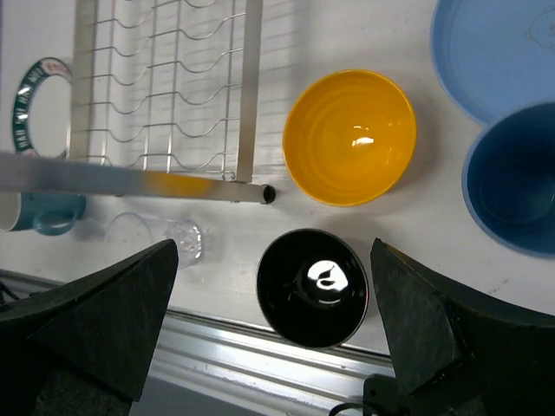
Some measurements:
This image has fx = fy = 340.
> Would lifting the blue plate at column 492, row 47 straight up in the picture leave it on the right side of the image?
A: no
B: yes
B
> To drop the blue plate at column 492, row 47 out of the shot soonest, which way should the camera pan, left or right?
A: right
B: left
B
